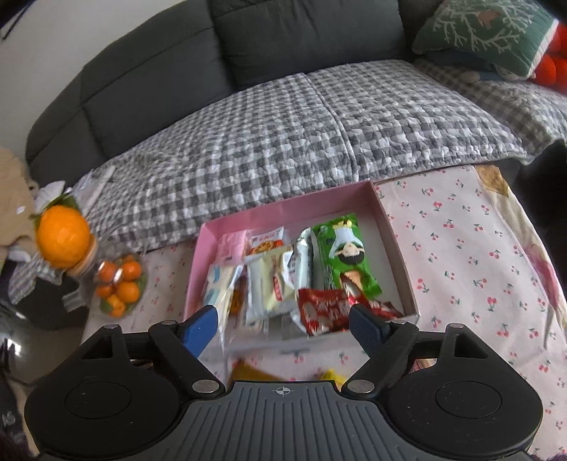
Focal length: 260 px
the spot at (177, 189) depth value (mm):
416
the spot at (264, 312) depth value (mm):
267
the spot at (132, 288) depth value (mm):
378
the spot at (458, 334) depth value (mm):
74
